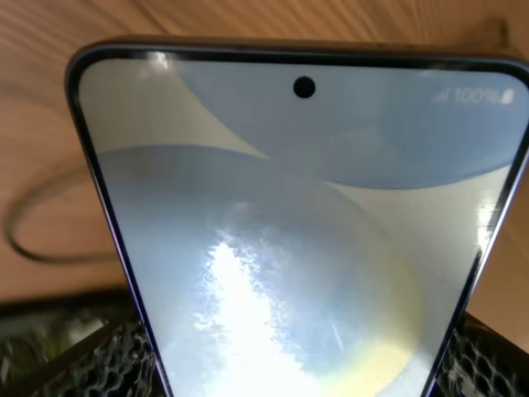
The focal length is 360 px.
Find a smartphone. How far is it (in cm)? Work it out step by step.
Pixel: (304, 243)
Opposite edges: (107, 215), (499, 229)
Size in the image = √((499 − 107)² + (229 − 215)²) = 392 px
True size ≈ 7.7 cm
Depth = focal length × true size ÷ size in the image = 360 × 7.7 ÷ 392 = 7.1 cm
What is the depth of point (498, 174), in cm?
6.2
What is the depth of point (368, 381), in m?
0.09
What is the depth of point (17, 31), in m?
0.15
